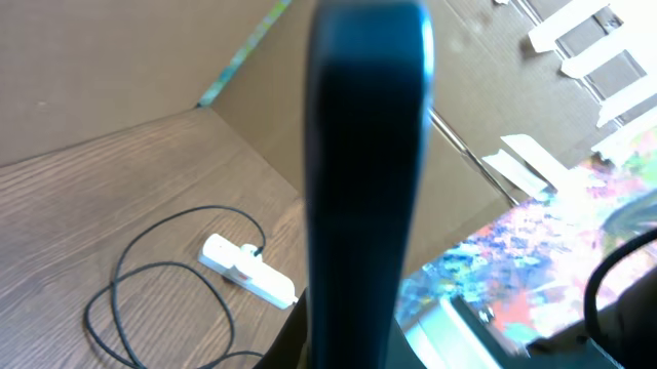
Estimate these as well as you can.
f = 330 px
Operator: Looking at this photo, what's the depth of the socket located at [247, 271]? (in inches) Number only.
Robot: 24
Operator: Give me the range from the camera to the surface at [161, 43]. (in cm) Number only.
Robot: 55
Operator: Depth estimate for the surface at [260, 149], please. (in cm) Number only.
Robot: 99
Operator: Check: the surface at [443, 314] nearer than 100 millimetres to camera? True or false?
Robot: false
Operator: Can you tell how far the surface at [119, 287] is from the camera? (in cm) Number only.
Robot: 47
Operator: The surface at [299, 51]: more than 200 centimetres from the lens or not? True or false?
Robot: false
